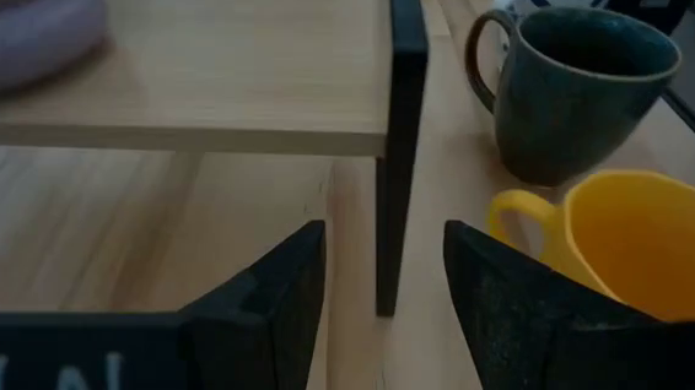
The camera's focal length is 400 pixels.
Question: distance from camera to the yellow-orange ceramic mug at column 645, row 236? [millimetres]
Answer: 204 millimetres

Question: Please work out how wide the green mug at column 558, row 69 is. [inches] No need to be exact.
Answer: 5 inches

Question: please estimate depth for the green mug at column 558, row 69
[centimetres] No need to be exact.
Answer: 24 centimetres

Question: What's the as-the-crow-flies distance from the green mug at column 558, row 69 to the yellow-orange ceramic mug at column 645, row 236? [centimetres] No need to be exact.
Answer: 10 centimetres

